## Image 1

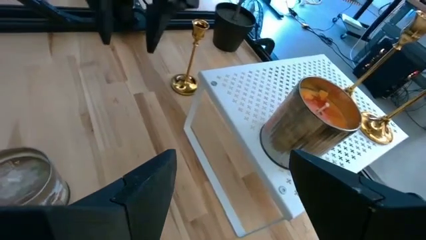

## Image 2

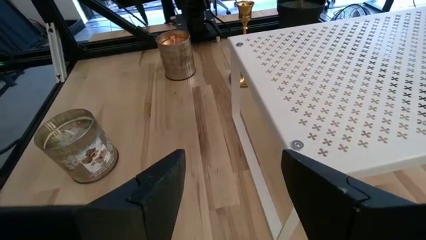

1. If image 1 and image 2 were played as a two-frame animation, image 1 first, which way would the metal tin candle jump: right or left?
Left.
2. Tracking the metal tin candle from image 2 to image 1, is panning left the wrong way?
Yes.
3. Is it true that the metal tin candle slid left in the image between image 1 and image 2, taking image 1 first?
Yes.
